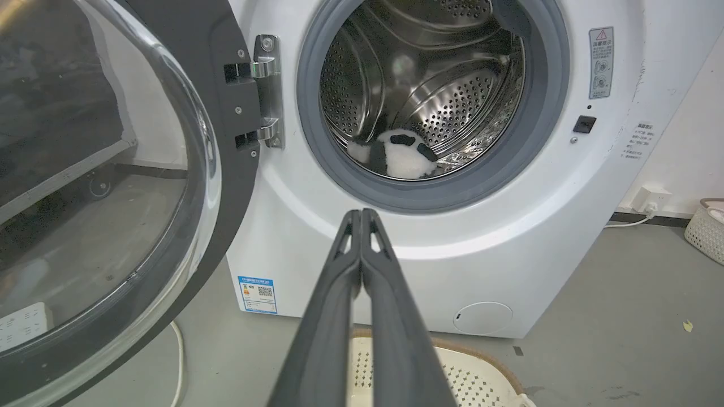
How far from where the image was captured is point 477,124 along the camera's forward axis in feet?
2.461

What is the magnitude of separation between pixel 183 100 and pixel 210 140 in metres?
0.032

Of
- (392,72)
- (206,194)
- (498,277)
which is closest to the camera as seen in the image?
(206,194)

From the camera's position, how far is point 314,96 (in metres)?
0.374

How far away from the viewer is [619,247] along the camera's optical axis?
36.60 inches

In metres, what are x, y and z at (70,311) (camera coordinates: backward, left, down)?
(-0.260, 0.287, 0.096)

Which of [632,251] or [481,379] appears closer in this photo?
[481,379]

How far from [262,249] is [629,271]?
1.081 meters

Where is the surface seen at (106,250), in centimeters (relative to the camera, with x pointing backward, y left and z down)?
(-26.8, 25.3, 3.6)

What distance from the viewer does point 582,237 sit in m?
0.446

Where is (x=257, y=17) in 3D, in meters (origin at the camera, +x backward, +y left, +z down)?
(-0.329, 0.125, -0.237)

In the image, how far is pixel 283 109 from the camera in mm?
387

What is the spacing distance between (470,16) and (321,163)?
0.517 m

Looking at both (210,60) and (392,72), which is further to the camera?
(392,72)

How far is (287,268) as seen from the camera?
0.527 m

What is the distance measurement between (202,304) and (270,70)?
542mm

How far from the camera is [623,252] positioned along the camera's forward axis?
35.91 inches

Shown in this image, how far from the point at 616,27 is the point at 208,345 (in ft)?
2.697

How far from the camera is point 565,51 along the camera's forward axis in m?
0.325

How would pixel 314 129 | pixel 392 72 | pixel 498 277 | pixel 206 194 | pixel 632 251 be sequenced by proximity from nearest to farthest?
pixel 206 194
pixel 314 129
pixel 498 277
pixel 392 72
pixel 632 251

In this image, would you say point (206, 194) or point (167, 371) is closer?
point (206, 194)

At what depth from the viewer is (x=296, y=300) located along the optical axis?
1.881 feet

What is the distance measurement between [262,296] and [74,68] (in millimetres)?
477
